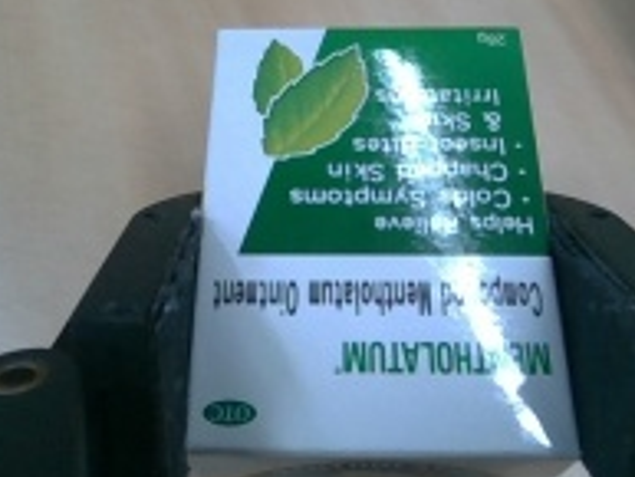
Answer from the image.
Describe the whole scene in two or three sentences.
A white and green ointment package with a picture of two leaves is between two dark gripper jaws. Its printed text appears upside down, and a bright glare runs across the front. The background is a plain, light beige surface.
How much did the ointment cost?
Can't tell from the photo.
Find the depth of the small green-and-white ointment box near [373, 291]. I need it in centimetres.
Approximately 8.0 cm.
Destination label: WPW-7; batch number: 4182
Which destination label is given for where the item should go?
The destination label is WPW-7.
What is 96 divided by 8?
It's 12.
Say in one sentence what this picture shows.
A green and white box of Mentholatum ointment, seen upside down, sits between the dark jaws of a gripper above a pale surface.
